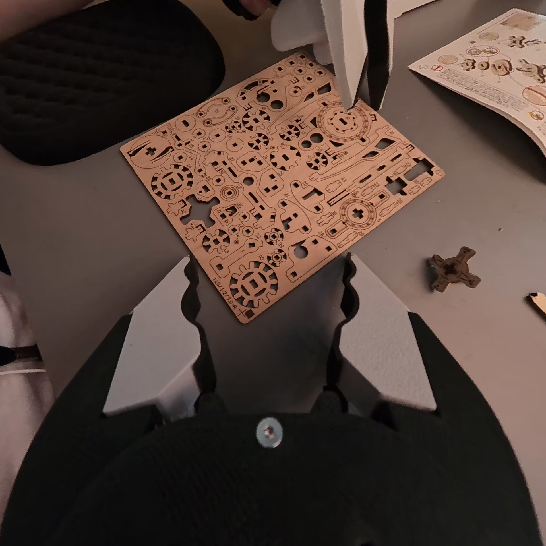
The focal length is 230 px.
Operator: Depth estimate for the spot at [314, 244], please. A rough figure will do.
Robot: I'd say 15 centimeters.
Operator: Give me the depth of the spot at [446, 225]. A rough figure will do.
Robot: It's roughly 16 centimeters from the lens.
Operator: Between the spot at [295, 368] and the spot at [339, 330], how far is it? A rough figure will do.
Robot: My estimate is 6 centimeters.
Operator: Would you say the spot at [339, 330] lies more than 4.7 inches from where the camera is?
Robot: no
